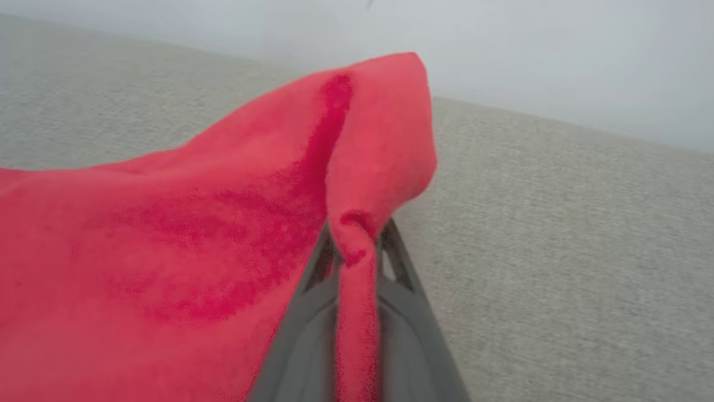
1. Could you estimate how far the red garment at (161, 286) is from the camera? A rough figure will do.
Estimated at 160 millimeters.
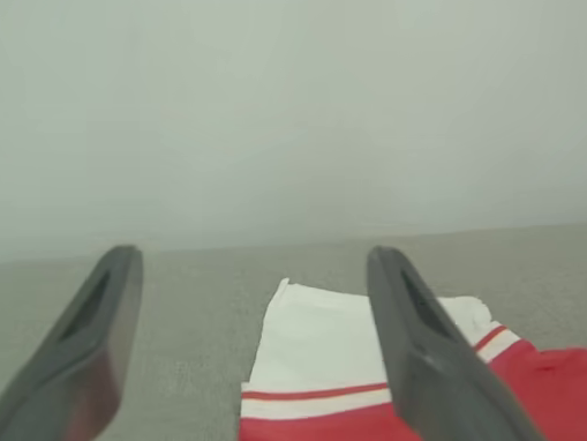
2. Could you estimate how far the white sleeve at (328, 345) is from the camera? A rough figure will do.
Estimated at 331 millimeters.
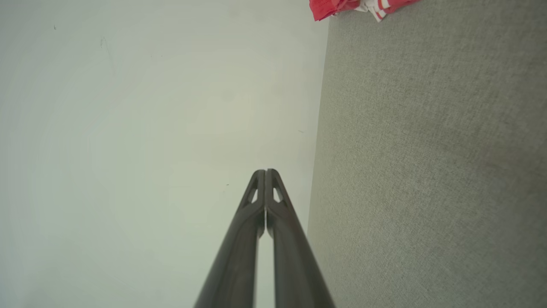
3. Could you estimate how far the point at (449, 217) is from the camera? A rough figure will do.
Estimated at 143 millimeters.
